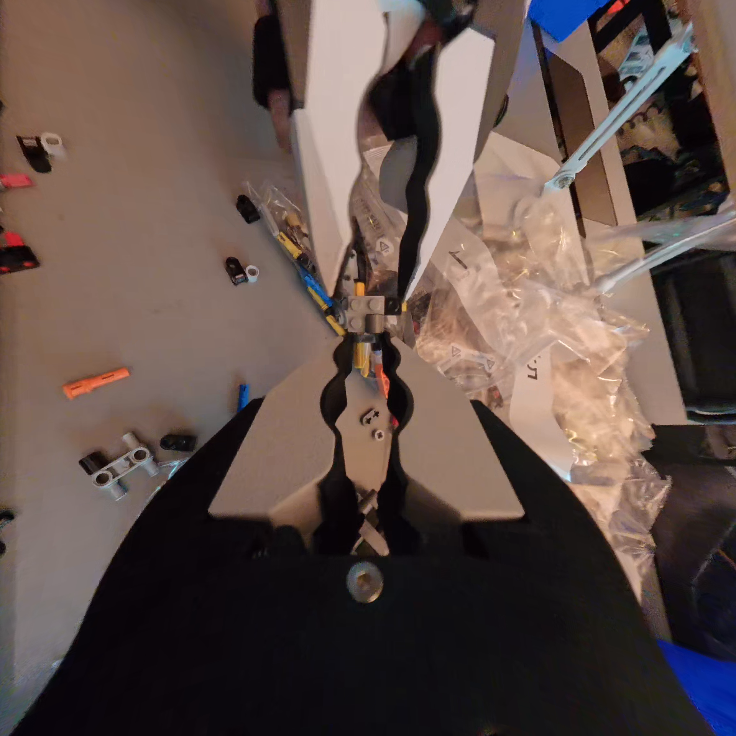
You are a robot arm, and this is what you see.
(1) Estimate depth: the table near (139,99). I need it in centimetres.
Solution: 18
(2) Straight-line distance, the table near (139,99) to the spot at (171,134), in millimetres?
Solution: 23
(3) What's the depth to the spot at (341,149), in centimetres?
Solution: 11
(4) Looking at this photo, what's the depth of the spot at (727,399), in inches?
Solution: 34
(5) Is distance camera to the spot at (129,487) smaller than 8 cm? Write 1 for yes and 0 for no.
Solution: 0
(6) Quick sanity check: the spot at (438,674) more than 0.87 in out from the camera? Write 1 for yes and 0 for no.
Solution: 1
